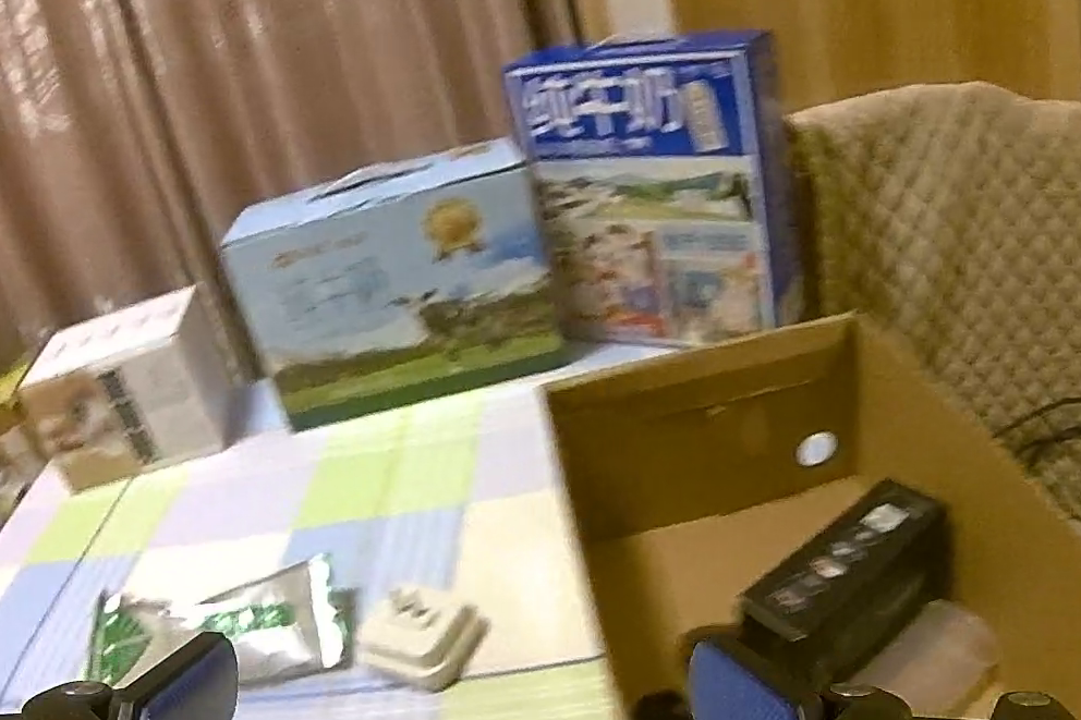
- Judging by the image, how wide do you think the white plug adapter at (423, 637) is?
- 6.9 centimeters
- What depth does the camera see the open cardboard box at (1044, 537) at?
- 29.9 centimeters
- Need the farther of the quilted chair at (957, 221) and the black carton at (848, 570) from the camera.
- The quilted chair
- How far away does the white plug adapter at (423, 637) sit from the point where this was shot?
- 48.2 centimeters
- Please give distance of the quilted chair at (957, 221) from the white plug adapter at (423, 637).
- 66.6 centimeters
